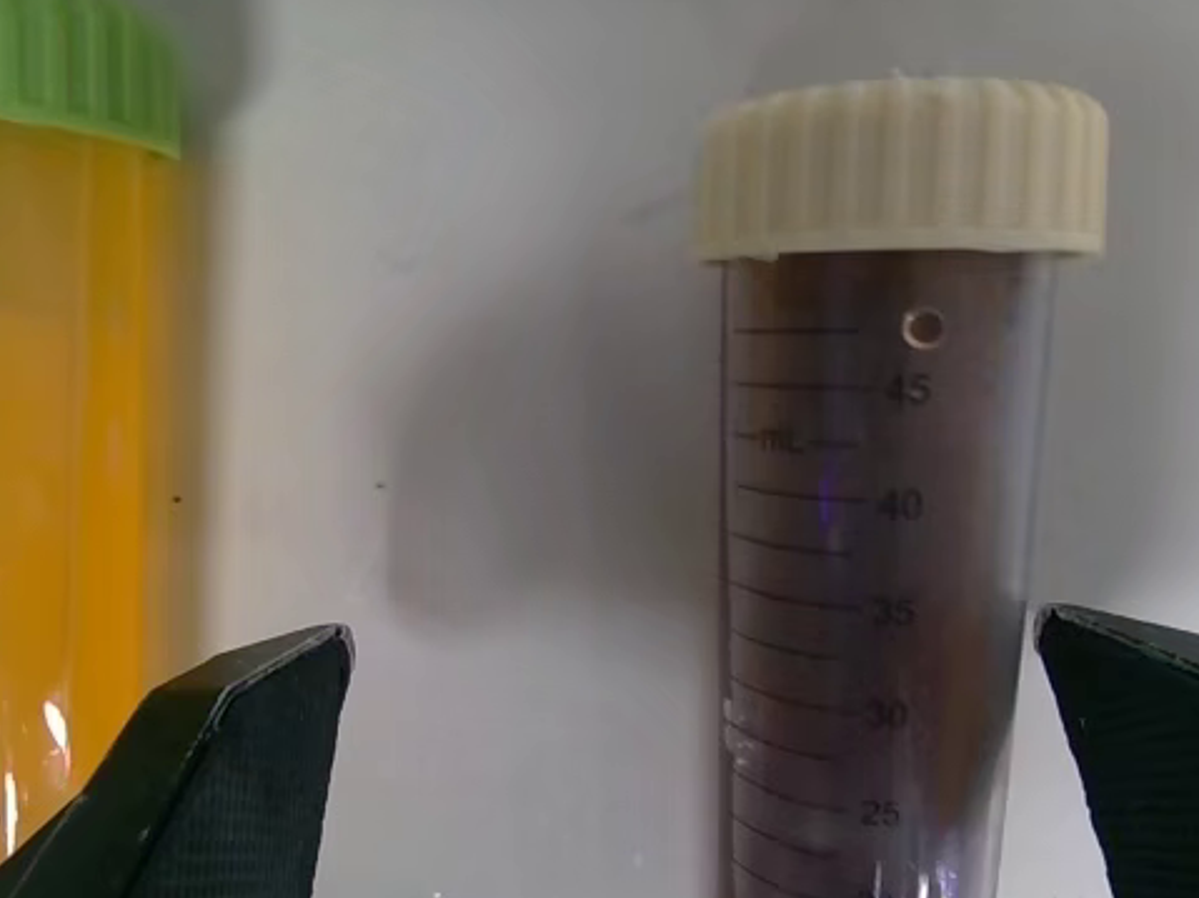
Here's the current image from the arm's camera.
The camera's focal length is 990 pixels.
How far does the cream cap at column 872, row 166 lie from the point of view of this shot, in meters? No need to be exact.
Roughly 0.07 m
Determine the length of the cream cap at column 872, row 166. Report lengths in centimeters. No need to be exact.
Roughly 3 cm
